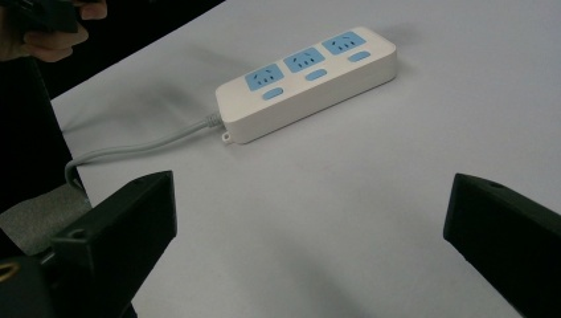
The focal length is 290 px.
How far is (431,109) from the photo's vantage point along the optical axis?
0.227m

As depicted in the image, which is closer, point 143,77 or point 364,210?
point 364,210

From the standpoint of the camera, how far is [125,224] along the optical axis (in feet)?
0.223

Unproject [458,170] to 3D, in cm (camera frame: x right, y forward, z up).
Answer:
(11.6, 18.6, -0.8)

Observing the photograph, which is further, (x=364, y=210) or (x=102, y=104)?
(x=102, y=104)

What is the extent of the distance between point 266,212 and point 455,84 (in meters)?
0.187

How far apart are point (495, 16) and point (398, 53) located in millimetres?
98

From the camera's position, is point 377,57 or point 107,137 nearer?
point 377,57

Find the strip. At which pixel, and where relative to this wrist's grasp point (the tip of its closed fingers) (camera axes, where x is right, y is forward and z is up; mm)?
(307, 82), offset (15, 139, 73)

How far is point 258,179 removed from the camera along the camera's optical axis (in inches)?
9.21

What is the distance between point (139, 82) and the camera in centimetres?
43.6

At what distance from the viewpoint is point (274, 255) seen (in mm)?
187

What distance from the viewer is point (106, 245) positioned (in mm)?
62

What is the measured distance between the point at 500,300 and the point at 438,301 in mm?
27

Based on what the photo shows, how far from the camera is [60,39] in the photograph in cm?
26.9

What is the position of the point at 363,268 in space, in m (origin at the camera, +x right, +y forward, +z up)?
(0.048, 0.164, -0.063)

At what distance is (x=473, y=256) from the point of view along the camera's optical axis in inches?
3.18

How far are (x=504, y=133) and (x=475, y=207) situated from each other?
153 mm
